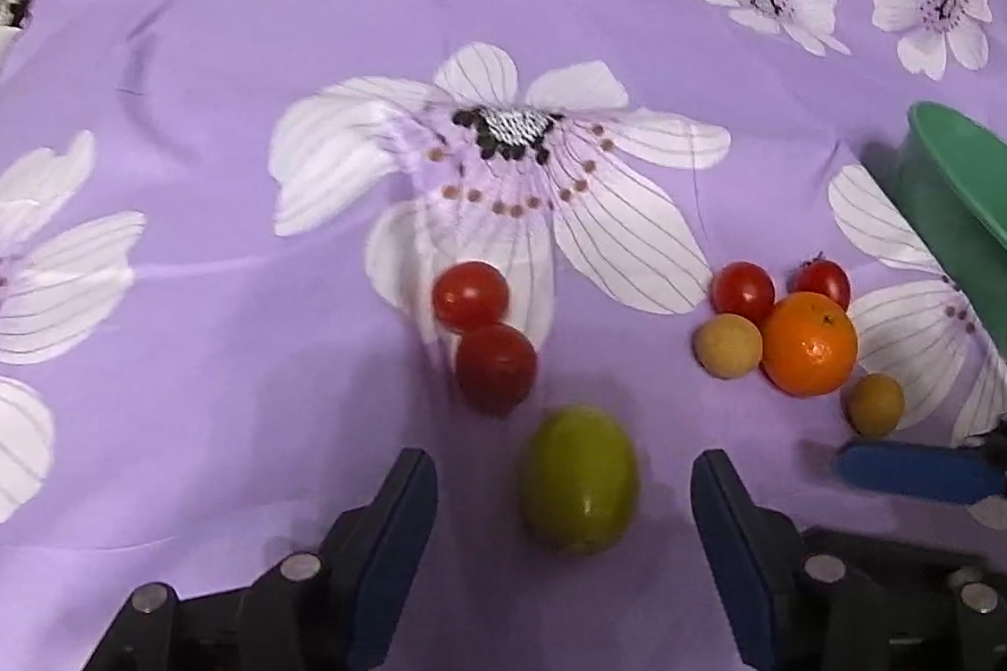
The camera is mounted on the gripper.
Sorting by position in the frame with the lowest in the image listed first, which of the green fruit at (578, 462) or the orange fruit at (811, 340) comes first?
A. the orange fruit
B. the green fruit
B
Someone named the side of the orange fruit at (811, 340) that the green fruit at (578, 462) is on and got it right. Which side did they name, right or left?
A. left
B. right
A
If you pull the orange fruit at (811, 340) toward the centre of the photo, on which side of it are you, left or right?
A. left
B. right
A
